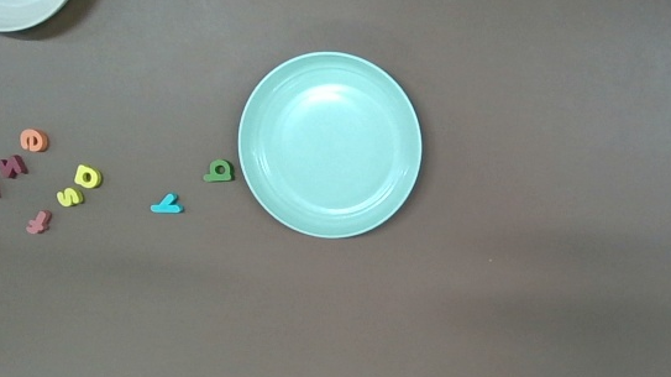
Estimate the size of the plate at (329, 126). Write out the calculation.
Real size ≈ 19.9 cm
Edge pixels: (329, 52), (329, 236)
Size in pixels = 236 − 52 = 184 px
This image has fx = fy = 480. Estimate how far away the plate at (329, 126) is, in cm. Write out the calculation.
Distance = focal length × real size ÷ size in pixels = 480 × 19.9 ÷ 184 = 51.9 cm
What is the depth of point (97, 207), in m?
0.57
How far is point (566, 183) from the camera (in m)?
0.54
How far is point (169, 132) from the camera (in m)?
0.54
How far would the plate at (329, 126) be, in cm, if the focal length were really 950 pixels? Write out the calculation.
Distance = focal length × real size ÷ size in pixels = 950 × 19.9 ÷ 184 = 102.7 cm
